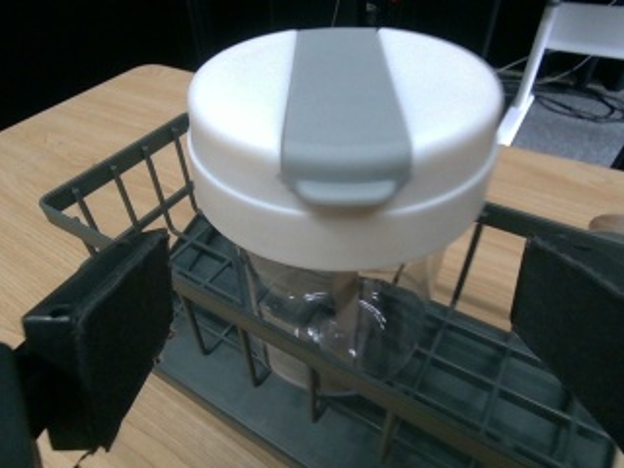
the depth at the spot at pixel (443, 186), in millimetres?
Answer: The camera is 91 millimetres from the spot at pixel (443, 186).
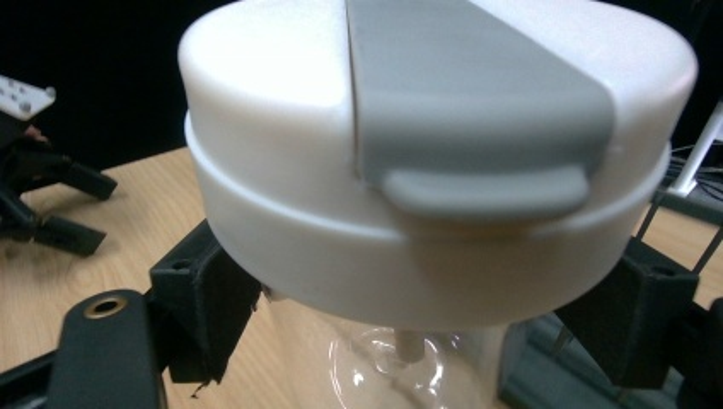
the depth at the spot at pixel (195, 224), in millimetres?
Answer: The camera is 344 millimetres from the spot at pixel (195, 224).
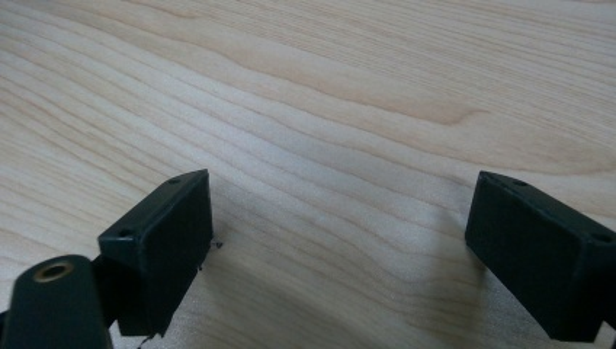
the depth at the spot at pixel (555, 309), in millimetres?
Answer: The camera is 63 millimetres from the spot at pixel (555, 309).
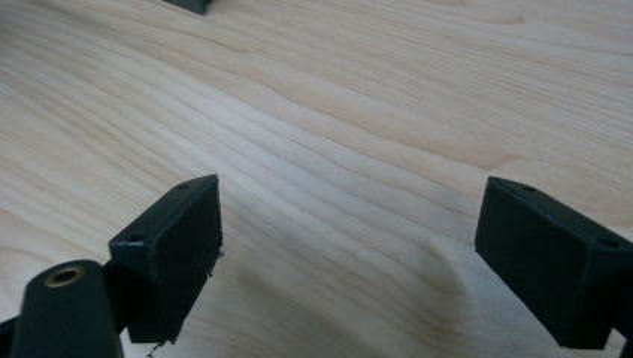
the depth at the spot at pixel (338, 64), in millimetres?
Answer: The camera is 162 millimetres from the spot at pixel (338, 64).
